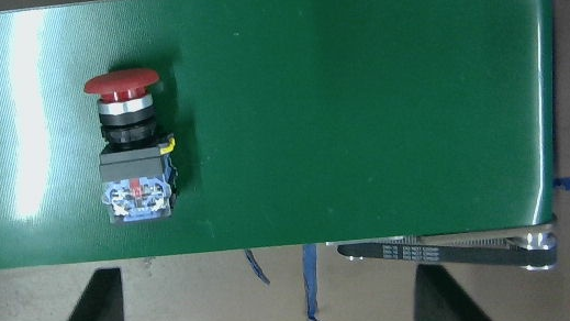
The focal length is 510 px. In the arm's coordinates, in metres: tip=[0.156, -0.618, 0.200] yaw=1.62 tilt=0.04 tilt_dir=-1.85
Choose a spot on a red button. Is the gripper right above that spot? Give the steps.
Red button: pixel (118, 86)
Going straight down, the gripper lands at: (257, 174)
Gap right in the picture ≈ -0.069 m
Gap up in the picture ≈ 0.054 m
Picture right, in the arm's axes = (cos(yaw), sin(yaw)) = (cos(1.62), sin(1.62)) = (-0.049, 0.999)
Picture up, in the arm's axes = (-sin(yaw), cos(yaw)) = (-0.999, -0.049)
Move = gap right × picture right + gap up × picture up = -0.069 × (-0.049, 0.999) + 0.054 × (-0.999, -0.049) = (-0.051, -0.072) m
New position = tip + move = (0.156, -0.618) + (-0.051, -0.072) = (0.105, -0.690) m
Distance to move = √((-0.051)² + (-0.072)²) = 0.088 m
Lined up (within 0.02 m)? 0.088 ≥ 0.02, so no
